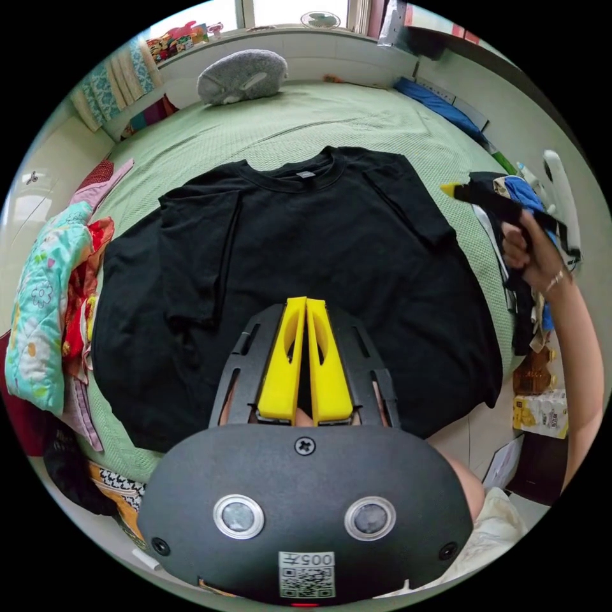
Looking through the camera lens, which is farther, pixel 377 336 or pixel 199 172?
pixel 199 172

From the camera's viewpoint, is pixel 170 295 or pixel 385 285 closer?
pixel 170 295

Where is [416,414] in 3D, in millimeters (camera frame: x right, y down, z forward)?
(177, 170, 229)

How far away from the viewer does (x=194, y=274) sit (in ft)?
0.718

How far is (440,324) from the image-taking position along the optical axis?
9.90 inches

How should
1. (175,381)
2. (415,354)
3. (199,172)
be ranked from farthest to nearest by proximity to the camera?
(199,172), (415,354), (175,381)

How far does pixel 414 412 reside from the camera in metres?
0.229

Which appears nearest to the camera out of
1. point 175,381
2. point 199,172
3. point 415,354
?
point 175,381

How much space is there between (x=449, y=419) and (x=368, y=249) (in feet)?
1.158

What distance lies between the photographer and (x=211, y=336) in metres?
0.212

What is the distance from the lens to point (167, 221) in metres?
0.231

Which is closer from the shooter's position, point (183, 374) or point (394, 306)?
point (183, 374)

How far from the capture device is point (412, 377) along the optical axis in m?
0.235

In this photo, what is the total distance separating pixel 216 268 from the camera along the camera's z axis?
0.725 feet

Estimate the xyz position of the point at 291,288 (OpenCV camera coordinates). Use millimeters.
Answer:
(-23, -29, 240)

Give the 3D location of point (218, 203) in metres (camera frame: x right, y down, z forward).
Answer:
(-0.147, -0.176, 0.243)

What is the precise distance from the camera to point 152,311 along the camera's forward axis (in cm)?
20.8

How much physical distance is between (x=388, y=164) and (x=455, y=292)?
12.90 inches

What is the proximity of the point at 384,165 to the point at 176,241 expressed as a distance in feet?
1.511

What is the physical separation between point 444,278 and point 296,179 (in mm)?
332

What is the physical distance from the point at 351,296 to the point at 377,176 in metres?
0.291

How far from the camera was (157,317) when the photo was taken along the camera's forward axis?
0.679 ft

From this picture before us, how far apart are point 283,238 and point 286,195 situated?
0.100 metres
